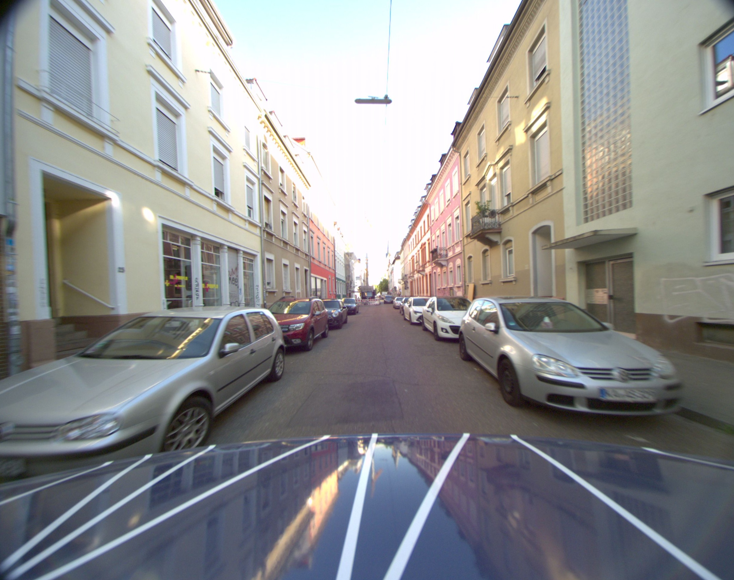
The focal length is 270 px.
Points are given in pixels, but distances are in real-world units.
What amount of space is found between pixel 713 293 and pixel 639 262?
1.52 meters

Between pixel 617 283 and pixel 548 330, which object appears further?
pixel 617 283

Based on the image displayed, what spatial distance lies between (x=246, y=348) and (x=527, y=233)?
35.5 feet

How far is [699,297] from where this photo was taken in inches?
189

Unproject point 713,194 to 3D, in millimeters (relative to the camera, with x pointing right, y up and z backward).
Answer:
(6086, 1676, -4615)

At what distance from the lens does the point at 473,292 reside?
643 inches

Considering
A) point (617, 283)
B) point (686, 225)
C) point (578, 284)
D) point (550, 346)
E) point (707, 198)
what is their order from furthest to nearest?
point (578, 284) → point (617, 283) → point (686, 225) → point (707, 198) → point (550, 346)

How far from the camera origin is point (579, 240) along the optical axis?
655 centimetres

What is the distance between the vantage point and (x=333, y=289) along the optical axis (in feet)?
118

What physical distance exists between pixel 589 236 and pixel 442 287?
17075 millimetres

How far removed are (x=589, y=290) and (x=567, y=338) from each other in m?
5.39

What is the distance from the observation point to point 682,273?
200 inches

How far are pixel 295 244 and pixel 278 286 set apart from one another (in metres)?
5.13

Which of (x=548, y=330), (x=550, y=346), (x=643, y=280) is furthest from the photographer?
(x=643, y=280)

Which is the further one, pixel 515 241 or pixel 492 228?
pixel 492 228

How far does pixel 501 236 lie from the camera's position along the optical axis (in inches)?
504

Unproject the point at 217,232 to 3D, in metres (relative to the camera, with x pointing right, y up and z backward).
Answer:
(-5.59, 2.12, -10.41)

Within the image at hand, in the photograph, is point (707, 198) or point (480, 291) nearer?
point (707, 198)

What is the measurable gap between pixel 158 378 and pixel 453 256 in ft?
66.8

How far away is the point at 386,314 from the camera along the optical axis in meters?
22.5

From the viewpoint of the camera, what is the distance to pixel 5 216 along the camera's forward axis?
436 centimetres

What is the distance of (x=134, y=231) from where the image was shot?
6940 millimetres

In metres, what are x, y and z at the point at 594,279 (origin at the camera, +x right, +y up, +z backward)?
(6.64, 0.29, -7.67)
